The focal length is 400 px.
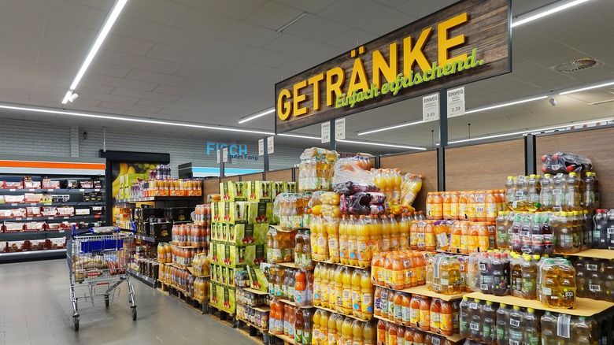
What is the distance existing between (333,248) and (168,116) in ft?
32.2

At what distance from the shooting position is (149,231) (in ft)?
25.5

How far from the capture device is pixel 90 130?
546 inches

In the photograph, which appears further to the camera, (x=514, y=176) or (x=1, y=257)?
(x=1, y=257)

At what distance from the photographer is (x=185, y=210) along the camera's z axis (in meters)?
7.84

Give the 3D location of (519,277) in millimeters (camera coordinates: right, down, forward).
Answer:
(1270, 627, 2408)

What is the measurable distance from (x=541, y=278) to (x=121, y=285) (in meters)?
7.46

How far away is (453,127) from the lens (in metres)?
14.7

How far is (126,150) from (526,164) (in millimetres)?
14113

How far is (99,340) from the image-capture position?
15.1ft

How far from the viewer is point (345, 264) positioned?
3.40 meters

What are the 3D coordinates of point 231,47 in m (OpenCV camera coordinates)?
(-1.30, -2.15, 6.96)

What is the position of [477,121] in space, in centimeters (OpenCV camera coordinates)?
(568, -169, 1345)

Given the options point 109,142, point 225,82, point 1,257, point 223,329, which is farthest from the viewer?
point 109,142

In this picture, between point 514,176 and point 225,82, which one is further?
point 225,82

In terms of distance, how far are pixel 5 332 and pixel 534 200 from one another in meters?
5.95

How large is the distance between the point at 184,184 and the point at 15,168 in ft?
20.0

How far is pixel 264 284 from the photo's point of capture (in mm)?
4633

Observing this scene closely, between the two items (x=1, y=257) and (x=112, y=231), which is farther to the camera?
(x=1, y=257)

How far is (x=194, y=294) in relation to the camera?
5.88 metres

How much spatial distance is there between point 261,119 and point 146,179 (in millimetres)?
4615

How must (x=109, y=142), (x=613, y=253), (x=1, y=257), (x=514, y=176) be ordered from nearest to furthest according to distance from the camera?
(x=613, y=253) < (x=514, y=176) < (x=1, y=257) < (x=109, y=142)

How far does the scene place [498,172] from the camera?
3.10 m
